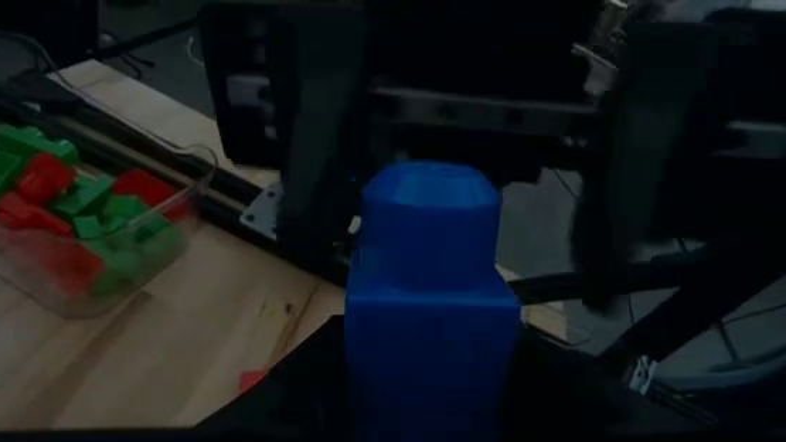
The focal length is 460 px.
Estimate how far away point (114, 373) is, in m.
0.361
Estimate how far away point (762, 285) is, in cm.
39.0
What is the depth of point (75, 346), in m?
0.363
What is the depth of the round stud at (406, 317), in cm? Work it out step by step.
Physical span ≈ 3.2 cm
Opposite edges: (344, 317), (520, 317)
Span in pixels = 520 − 344 = 176 px
Depth = focal length × physical span ÷ span in pixels = 460 × 3.2 ÷ 176 = 8.4 cm
